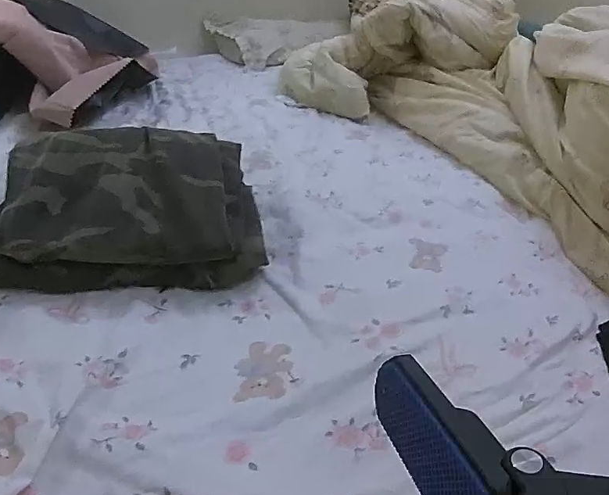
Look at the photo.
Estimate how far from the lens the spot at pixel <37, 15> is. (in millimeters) 885 millimeters
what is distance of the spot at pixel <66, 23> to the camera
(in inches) 37 inches
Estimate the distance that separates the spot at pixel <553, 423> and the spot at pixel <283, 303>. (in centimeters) 30 centimeters
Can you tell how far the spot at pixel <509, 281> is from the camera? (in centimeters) 54 centimeters
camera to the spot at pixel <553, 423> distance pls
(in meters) 0.37 meters
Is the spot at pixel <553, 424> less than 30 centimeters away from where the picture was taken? Nope
